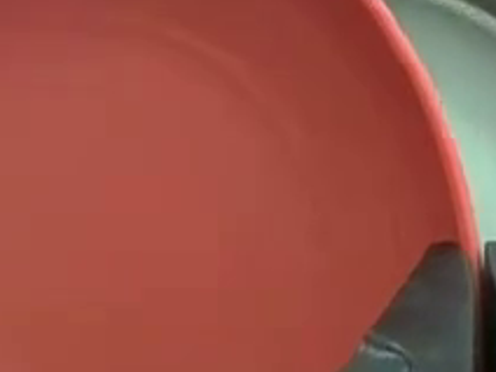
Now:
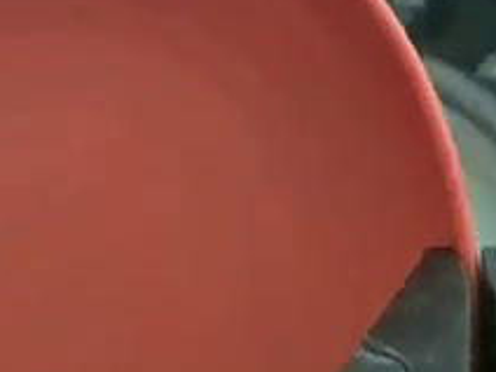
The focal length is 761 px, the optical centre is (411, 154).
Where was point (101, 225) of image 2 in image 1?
[162, 105]
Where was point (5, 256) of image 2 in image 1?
[71, 135]
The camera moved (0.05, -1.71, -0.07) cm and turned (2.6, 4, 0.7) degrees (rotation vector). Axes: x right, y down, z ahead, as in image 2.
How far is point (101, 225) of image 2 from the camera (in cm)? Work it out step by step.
Match in image 1: (162, 105)
Lens distortion: small
Corrected for the turn = (162, 105) rotated by (-2.6, -4, -0.7) degrees = (102, 142)
Shift in y = 142 − 225 = -83 px
Pixels from centre = 142 − 154 = -12 px
Depth = (focal length × move down − pixels from centre × move ahead) / shift = (761 × (-1.71) − (-12) × (-0.07)) / (-83) = (-1301.31 − 0.84) / (-83) = -1302.15 / (-83) = 15.7 cm
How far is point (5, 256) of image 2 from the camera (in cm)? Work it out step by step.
Match in image 1: (71, 135)
Lens distortion: small
Corrected for the turn = (71, 135) rotated by (-2.6, -4, -0.7) degrees = (5, 174)
Shift in y = 174 − 256 = -82 px
Pixels from centre = 174 − 154 = 20 px
Depth = (focal length × move down − pixels from centre × move ahead) / shift = (761 × (-1.71) − 20 × (-0.07)) / (-82) = (-1301.31 − (-1.4)) / (-82) = -1299.91 / (-82) = 15.9 cm
